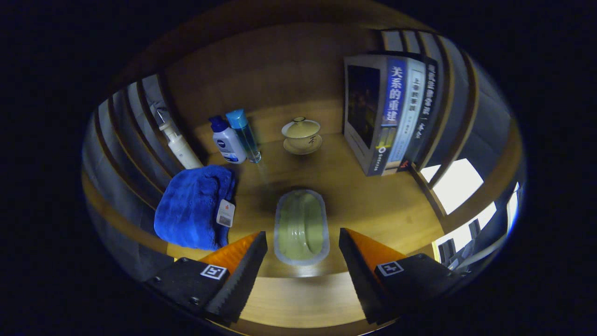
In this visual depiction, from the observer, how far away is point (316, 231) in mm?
188

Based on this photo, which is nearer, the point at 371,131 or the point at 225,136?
the point at 371,131

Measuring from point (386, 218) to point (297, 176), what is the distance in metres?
0.198

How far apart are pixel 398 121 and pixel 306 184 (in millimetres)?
214

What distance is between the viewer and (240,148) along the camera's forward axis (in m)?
0.344

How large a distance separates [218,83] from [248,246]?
0.389 meters

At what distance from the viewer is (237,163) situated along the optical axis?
0.366 m

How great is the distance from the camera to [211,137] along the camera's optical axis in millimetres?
385

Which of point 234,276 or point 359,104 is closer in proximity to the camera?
point 234,276

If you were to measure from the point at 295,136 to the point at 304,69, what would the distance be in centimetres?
18.9

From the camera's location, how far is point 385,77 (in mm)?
141

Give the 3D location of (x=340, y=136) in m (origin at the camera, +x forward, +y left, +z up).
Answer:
(0.412, -0.106, 0.122)

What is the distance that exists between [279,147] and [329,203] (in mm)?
229

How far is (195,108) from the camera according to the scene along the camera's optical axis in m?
0.297

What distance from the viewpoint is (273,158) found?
1.219 ft

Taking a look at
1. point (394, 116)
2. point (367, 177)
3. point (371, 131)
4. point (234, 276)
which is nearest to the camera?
point (234, 276)

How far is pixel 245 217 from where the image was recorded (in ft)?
0.835

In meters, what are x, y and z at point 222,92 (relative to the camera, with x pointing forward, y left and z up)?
(0.283, 0.197, 0.231)

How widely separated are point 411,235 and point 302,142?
0.307 meters

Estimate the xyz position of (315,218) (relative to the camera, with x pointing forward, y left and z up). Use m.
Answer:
(0.199, -0.016, -0.068)

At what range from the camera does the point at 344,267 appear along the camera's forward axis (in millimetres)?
175

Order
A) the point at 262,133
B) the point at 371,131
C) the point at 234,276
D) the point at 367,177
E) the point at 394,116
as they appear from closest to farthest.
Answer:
the point at 234,276, the point at 394,116, the point at 371,131, the point at 367,177, the point at 262,133

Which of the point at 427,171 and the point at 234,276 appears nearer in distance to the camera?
the point at 234,276
